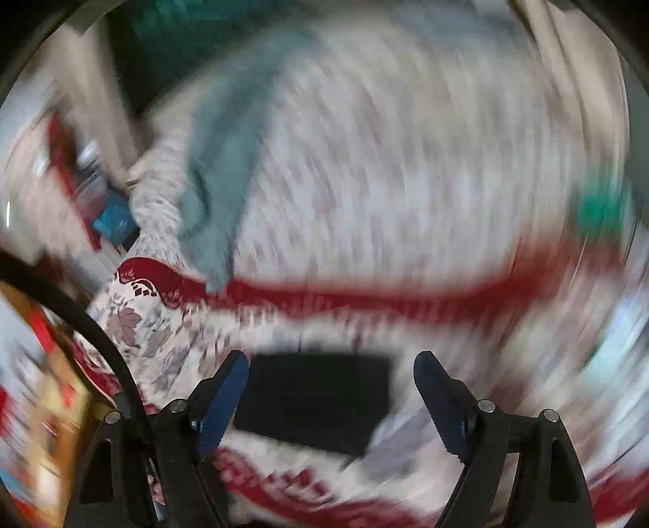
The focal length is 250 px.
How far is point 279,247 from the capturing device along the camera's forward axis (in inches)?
24.07

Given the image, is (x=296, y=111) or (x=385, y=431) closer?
(x=385, y=431)

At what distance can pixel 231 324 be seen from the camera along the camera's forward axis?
56.6 centimetres

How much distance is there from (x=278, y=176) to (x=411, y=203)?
0.31 metres

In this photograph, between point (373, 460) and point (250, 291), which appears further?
point (250, 291)

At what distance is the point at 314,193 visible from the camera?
21.25 inches

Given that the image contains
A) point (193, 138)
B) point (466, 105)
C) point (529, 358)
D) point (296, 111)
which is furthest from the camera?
point (193, 138)

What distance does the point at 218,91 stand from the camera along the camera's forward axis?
16.89 inches

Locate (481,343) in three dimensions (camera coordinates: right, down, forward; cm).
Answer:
(28.0, 10.1, 38.3)

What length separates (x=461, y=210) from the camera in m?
0.43

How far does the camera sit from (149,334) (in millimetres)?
650

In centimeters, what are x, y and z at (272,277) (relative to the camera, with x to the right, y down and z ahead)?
(-14.4, -2.8, 65.4)

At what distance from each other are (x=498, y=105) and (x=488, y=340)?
457 mm

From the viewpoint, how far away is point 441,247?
18.48 inches

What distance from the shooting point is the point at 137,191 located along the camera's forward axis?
30.36 inches

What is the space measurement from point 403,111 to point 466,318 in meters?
0.43

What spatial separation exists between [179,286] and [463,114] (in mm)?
943
